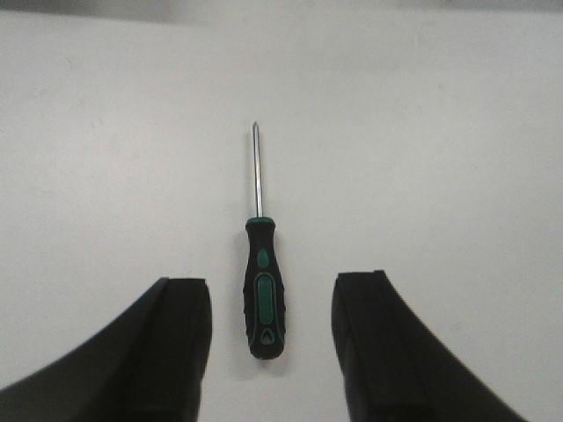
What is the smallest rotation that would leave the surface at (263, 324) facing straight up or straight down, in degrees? 15
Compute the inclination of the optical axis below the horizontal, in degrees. 68
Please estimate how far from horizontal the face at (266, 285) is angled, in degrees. 9
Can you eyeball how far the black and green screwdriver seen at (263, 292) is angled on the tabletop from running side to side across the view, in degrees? 87
